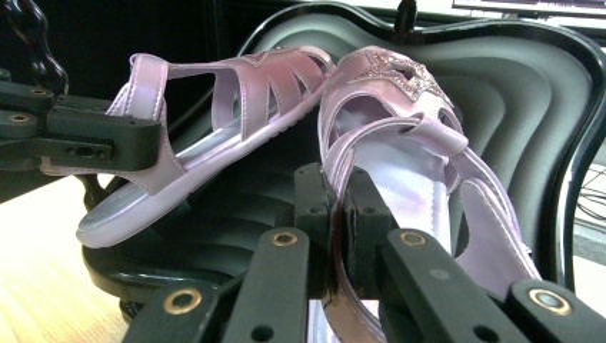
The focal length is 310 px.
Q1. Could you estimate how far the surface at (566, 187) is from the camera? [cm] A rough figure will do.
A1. 16 cm

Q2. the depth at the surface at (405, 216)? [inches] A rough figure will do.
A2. 5 in

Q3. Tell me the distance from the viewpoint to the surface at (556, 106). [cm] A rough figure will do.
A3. 19 cm

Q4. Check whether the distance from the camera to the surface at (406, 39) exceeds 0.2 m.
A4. Yes

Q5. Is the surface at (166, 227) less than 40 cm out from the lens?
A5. Yes

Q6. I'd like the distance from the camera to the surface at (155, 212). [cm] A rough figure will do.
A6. 17 cm

